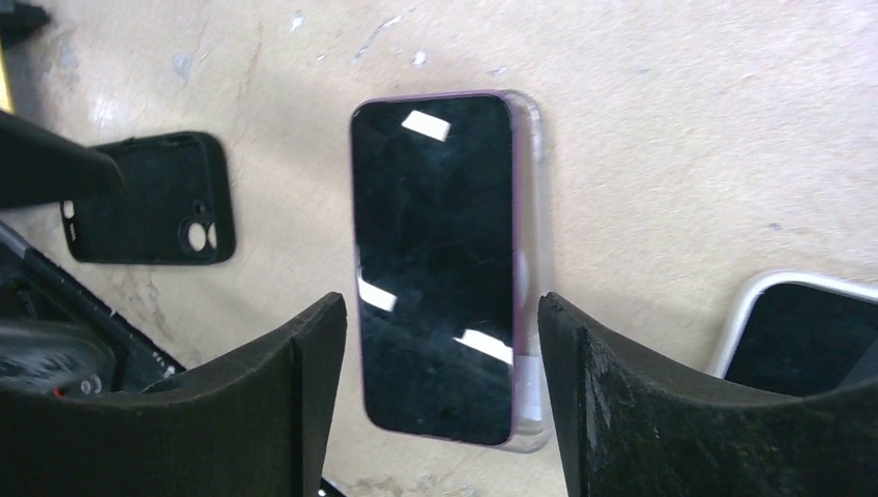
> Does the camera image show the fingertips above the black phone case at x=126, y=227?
no
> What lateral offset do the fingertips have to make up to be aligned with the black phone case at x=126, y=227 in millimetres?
left by 204
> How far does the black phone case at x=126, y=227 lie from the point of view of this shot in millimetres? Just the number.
285
